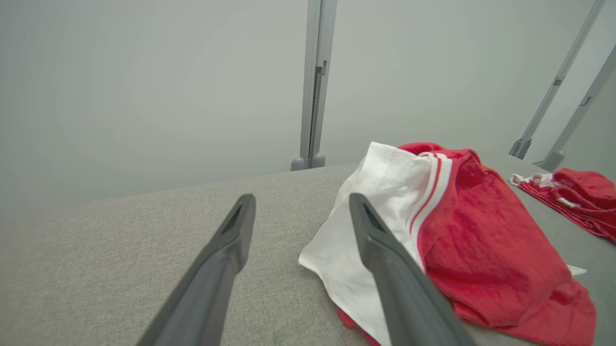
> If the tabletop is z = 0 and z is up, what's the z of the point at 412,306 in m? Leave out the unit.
0.14
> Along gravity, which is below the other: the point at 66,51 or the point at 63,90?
point at 63,90
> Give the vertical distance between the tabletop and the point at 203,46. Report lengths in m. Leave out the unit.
0.17
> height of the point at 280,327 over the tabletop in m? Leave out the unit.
0.00
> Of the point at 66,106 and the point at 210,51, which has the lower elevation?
point at 66,106
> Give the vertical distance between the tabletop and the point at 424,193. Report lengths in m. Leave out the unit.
0.10
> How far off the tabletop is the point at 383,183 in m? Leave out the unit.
0.11
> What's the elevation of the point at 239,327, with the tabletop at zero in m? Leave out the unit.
0.00
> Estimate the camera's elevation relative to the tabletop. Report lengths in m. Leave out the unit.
0.19
